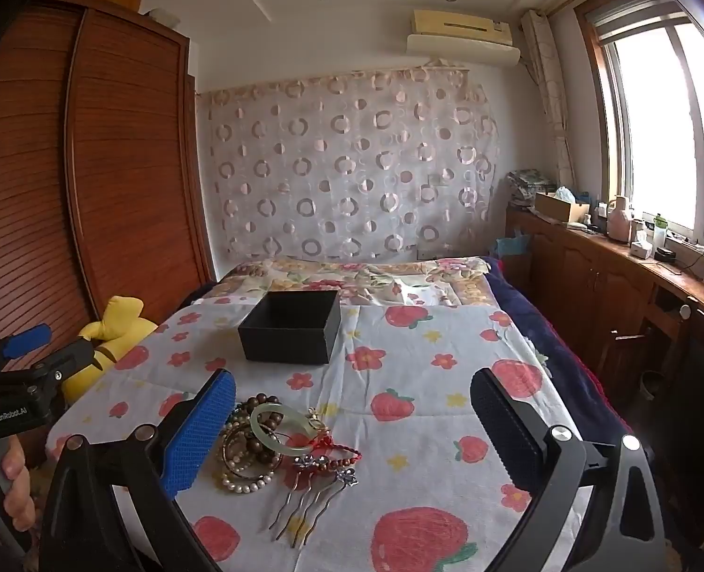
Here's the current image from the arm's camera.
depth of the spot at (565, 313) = 1.315 m
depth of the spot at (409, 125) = 1.877 m
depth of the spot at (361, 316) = 0.509 m
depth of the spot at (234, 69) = 1.739 m
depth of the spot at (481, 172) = 1.940 m
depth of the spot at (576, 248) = 1.210 m
